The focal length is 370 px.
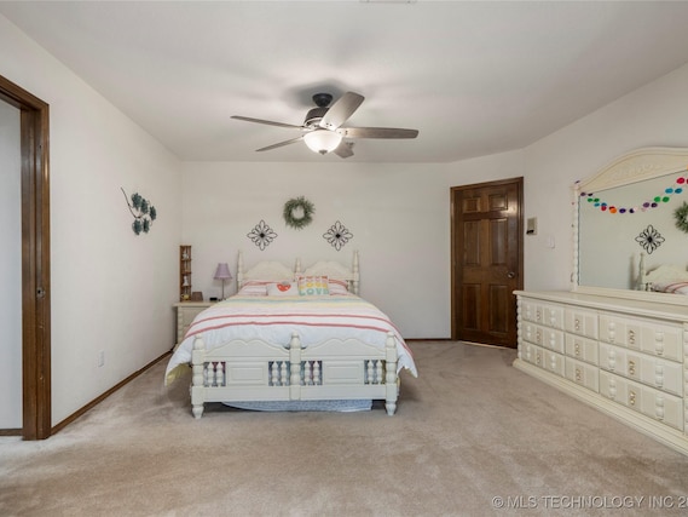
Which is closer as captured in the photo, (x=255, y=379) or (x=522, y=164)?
(x=255, y=379)

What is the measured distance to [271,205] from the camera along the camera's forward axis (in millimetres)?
5089

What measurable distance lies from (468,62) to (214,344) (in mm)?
2692

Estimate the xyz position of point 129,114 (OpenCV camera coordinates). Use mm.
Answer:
(-2008, -1347, 3370)

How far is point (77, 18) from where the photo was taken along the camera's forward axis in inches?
79.0

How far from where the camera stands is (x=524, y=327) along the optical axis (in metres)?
3.90

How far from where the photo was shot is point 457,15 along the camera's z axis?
6.80ft

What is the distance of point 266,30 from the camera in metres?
2.16

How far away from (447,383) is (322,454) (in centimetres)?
171

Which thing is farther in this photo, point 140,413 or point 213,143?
point 213,143

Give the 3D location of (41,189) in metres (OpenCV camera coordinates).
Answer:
(-1.91, -0.44, 2.25)

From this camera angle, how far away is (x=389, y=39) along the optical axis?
2284 mm

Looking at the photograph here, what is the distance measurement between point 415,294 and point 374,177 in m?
1.76

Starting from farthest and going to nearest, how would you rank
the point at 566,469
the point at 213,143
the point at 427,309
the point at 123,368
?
1. the point at 427,309
2. the point at 213,143
3. the point at 123,368
4. the point at 566,469

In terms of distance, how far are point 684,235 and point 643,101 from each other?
3.76ft

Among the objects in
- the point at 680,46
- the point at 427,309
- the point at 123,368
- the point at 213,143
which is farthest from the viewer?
the point at 427,309

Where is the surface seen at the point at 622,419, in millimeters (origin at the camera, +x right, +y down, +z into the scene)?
(1932, 1121, 2678)

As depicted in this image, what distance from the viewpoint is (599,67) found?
2.72m

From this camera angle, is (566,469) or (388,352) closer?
(566,469)

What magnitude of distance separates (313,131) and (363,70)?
545mm

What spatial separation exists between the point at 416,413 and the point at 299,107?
8.83 feet

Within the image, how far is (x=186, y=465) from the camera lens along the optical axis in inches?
79.4

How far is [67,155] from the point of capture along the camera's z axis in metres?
2.53
